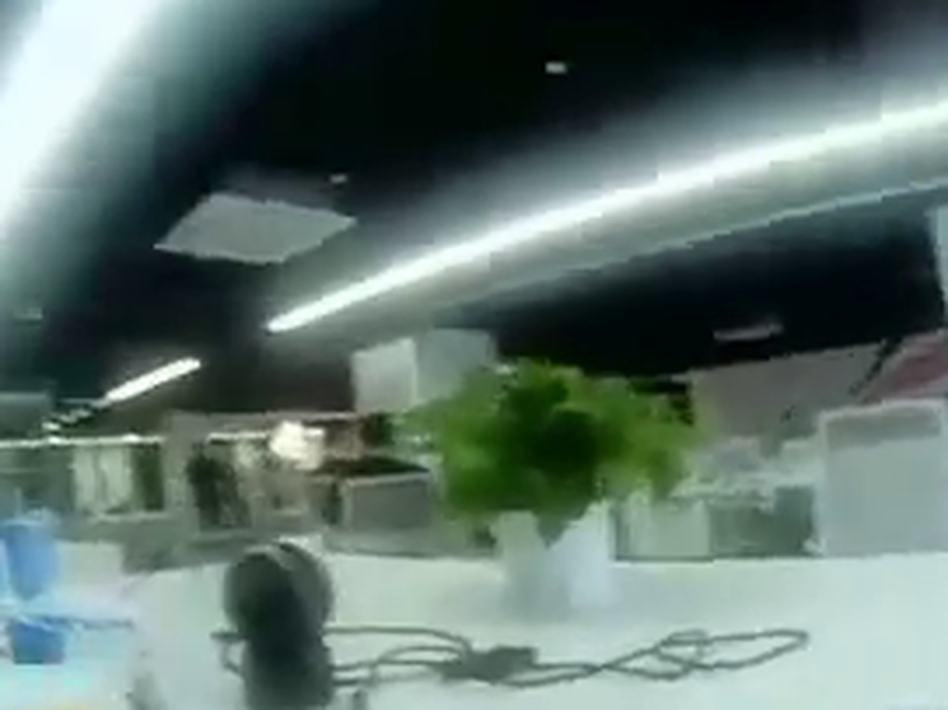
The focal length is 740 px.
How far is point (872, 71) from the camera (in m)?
2.681
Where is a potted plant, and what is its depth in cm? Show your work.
Position in the image: (536, 445)
Edges: (485, 524), (660, 401)
Size in pixels = √((660 − 485)² + (524 − 401)²) = 214 px
Actual size ≈ 26.1 cm
Distance = focal length × actual size / size in pixels = 740 × 26.1 / 214 = 90.3 cm
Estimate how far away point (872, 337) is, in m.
4.353
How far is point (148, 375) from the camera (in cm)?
501.1
